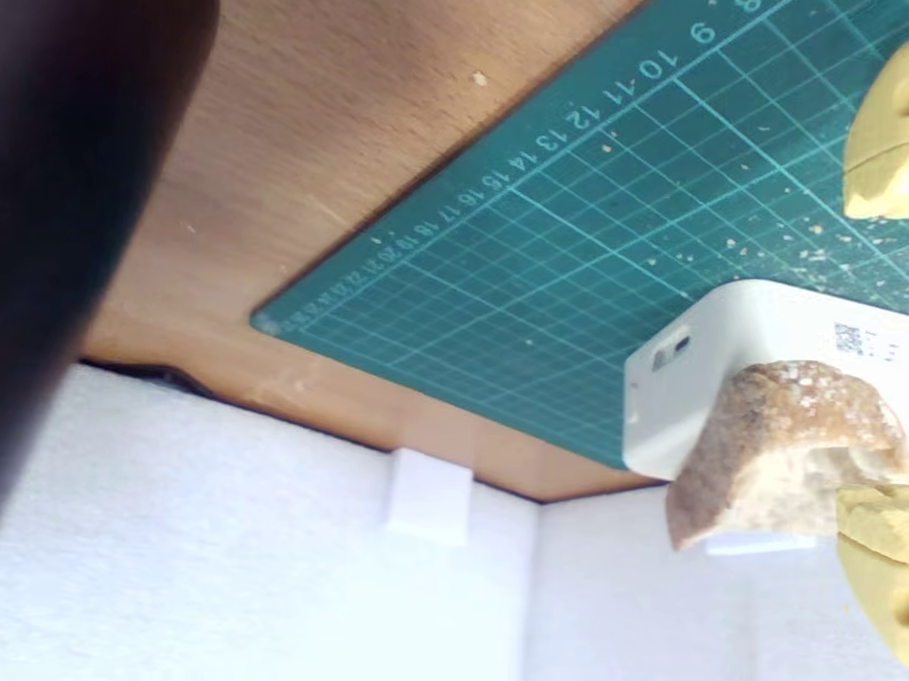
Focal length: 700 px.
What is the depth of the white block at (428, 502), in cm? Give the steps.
Real span ≈ 6.4 cm
Opposite edges: (425, 538), (433, 457)
Span in pixels = sqrt((433 - 425)^2 + (538 - 457)^2) = 81 px
Distance from the camera = focal length * real span / span in pixels = 700 * 6.4 / 81 = 55.3 cm
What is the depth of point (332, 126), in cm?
25.4
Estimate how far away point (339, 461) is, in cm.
54.7
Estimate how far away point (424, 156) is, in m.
0.263
